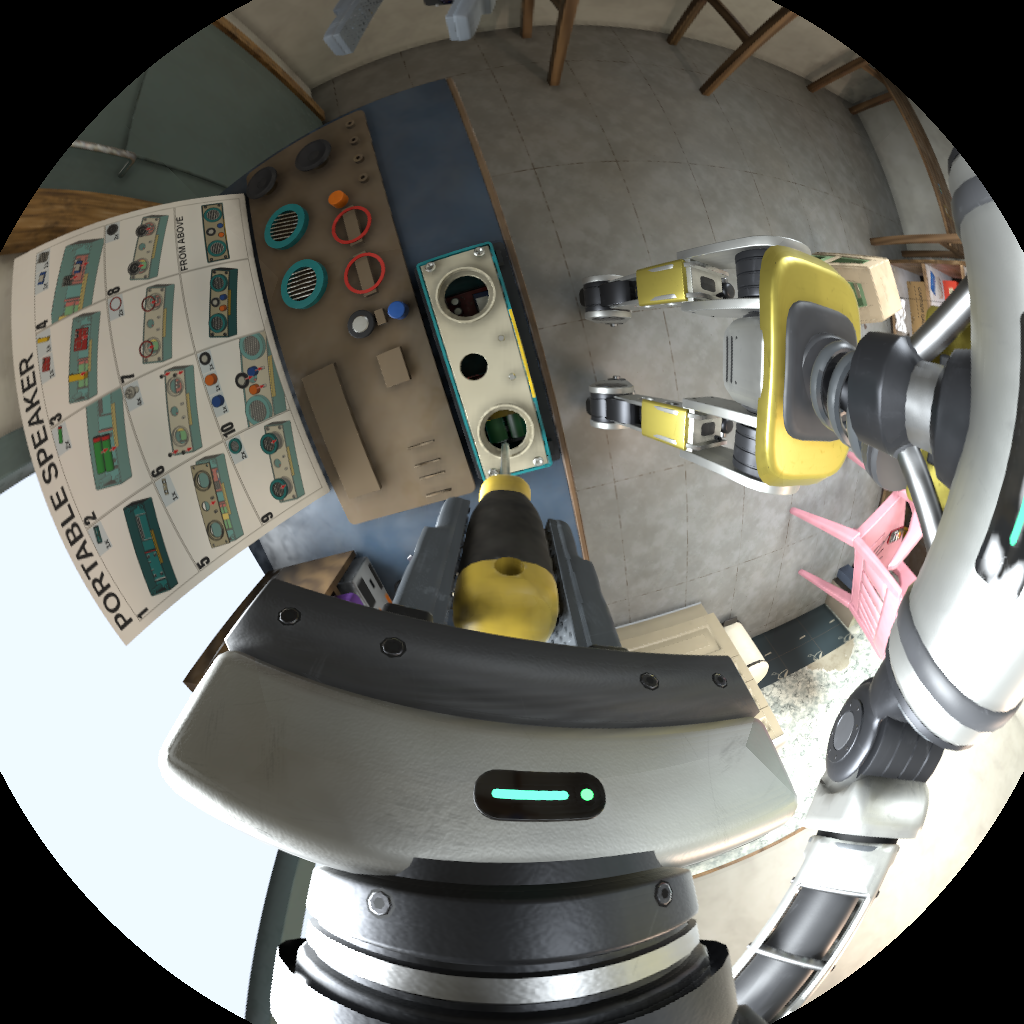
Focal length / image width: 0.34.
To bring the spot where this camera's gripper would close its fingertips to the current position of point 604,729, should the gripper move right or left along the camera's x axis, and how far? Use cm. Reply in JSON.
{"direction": "right", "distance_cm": 1.9}

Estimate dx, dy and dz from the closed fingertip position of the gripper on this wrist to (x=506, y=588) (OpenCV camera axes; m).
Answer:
(0.002, 0.013, -0.061)

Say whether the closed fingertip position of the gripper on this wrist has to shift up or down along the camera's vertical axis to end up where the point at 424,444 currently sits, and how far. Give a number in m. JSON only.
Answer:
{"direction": "up", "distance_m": 0.077}

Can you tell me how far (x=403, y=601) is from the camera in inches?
3.25

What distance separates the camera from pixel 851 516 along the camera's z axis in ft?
4.550

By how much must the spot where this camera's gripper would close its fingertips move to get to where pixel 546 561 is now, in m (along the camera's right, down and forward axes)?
(0.014, 0.009, -0.044)

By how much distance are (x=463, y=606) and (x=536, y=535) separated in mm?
39

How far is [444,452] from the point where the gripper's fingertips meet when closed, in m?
0.227

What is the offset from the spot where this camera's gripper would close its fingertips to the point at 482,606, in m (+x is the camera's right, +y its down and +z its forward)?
(-0.005, 0.018, -0.062)

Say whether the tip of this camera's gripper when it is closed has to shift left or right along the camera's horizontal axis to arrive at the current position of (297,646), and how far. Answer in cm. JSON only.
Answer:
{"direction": "left", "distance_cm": 3.3}

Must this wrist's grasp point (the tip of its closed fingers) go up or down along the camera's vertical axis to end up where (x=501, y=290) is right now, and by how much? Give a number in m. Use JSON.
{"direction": "up", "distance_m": 0.190}

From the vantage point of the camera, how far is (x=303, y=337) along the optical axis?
0.965ft

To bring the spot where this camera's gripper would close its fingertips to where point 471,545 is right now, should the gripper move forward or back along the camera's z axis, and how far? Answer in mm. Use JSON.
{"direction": "back", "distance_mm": 41}

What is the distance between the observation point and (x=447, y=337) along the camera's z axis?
262 mm

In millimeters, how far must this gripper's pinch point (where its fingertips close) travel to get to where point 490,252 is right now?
242

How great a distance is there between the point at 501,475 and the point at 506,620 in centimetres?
9.5

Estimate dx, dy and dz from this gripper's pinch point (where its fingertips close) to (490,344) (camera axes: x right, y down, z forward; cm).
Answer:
(-1.5, -14.7, 11.3)

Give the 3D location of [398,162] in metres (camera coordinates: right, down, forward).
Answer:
(-0.119, -0.366, 0.214)

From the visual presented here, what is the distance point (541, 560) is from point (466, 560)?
2.3 centimetres

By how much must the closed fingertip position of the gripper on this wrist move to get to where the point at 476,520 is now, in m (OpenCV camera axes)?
(-0.010, -0.004, -0.024)
